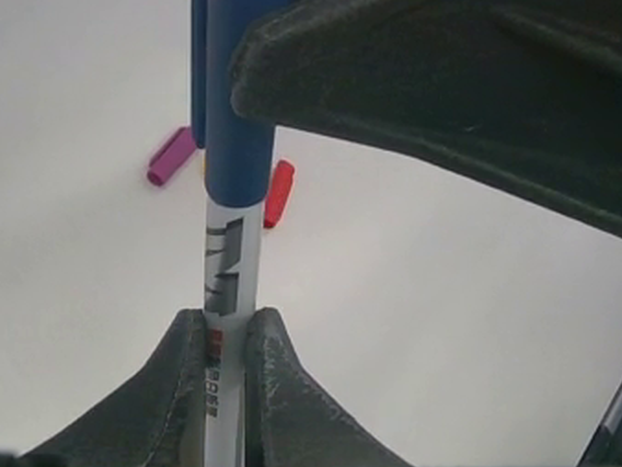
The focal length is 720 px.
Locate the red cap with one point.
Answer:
(278, 195)

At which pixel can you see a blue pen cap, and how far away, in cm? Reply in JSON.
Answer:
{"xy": [241, 138], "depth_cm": 11.2}

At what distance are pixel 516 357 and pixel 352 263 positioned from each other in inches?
6.08

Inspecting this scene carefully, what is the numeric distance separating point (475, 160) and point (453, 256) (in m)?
0.402

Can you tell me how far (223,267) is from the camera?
13.1cm

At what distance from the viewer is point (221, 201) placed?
12.1 centimetres

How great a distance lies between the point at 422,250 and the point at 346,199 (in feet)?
0.224

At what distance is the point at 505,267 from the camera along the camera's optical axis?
1.757 feet

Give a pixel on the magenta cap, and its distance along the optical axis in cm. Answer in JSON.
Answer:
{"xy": [172, 153], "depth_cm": 37.2}

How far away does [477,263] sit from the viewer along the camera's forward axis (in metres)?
0.516

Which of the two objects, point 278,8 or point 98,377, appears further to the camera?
point 98,377

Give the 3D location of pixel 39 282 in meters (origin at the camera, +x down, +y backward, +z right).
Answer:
(0.022, -0.315, -0.122)

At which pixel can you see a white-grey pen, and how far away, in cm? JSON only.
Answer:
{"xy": [221, 261], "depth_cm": 13.1}

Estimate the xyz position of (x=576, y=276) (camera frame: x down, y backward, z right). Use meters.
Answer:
(0.034, -0.593, 0.215)

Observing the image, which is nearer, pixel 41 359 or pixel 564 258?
pixel 41 359

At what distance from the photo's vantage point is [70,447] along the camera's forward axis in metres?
0.078

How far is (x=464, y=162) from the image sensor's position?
0.108 m

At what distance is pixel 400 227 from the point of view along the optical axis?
47.6 cm

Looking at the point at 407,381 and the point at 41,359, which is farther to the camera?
the point at 407,381

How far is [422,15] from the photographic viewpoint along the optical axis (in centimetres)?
9.2

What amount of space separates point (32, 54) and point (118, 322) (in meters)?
0.140
